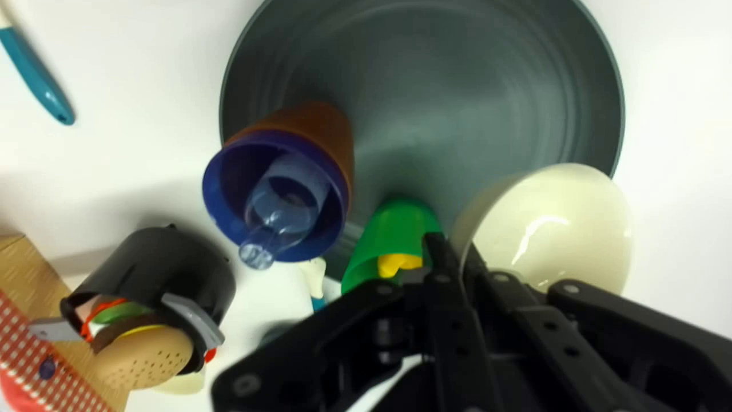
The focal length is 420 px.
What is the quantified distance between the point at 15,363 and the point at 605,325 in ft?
1.48

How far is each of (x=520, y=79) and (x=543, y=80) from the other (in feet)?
0.04

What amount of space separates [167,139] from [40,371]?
253 mm

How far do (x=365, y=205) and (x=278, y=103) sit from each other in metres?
0.10

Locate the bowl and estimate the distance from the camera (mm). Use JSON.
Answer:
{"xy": [563, 232], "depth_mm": 172}

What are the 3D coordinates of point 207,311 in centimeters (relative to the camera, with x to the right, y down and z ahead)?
(-12.6, 8.2, 33.1)

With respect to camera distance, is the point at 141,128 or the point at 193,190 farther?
the point at 193,190

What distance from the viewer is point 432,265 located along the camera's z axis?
143mm

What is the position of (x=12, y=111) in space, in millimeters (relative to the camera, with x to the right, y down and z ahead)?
(-273, -73, 322)

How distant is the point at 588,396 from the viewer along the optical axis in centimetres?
7.4

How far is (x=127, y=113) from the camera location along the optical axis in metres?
0.31

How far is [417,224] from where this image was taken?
0.28m

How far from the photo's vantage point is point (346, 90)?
277 millimetres

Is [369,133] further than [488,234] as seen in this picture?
Yes

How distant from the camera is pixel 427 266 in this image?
146mm

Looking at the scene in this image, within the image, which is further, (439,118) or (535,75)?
(439,118)

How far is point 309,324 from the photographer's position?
0.346 feet

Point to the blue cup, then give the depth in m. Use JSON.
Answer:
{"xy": [226, 183], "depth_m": 0.218}

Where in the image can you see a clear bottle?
(286, 201)

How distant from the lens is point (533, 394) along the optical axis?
86mm
